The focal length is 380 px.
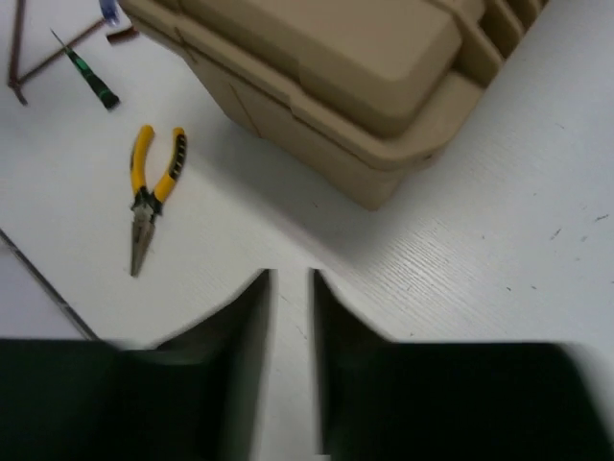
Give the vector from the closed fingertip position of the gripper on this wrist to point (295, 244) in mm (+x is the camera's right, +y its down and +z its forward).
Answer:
(-5, -8, 229)

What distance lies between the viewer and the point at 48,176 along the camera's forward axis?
1.415 ft

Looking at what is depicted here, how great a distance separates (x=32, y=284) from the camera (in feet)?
1.320

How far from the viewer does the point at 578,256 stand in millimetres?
342

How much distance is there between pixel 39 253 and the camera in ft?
1.350

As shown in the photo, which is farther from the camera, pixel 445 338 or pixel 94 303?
pixel 94 303

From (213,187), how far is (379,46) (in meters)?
0.270

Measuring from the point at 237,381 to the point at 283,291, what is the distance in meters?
0.304

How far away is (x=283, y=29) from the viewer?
17.9cm

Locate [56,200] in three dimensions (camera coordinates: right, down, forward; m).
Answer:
(-0.286, -0.041, 0.423)

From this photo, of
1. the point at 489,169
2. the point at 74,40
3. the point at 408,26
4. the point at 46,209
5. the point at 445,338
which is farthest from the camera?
the point at 74,40

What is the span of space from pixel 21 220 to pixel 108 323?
166 millimetres

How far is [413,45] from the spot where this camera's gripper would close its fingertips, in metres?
0.117

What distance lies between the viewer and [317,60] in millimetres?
178

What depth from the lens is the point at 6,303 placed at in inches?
15.80

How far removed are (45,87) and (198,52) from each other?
0.351 m

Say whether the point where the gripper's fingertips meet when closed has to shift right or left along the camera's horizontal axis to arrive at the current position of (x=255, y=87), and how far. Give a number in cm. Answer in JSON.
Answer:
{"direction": "left", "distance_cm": 2.4}

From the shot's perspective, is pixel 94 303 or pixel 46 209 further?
pixel 46 209

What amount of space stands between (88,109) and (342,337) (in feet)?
1.584

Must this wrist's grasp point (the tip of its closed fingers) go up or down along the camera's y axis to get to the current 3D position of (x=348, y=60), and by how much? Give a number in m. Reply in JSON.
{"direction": "up", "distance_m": 0.097}

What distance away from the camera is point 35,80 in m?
0.464

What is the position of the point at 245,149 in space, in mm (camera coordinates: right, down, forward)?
(-67, -94, 406)

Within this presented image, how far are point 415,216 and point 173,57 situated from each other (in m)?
0.338

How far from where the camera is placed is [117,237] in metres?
0.404

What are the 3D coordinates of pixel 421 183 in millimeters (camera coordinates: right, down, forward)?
(114, -52, 374)

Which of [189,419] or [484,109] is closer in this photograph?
[189,419]

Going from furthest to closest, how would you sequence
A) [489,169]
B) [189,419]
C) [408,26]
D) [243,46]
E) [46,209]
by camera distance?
[46,209] → [489,169] → [243,46] → [408,26] → [189,419]
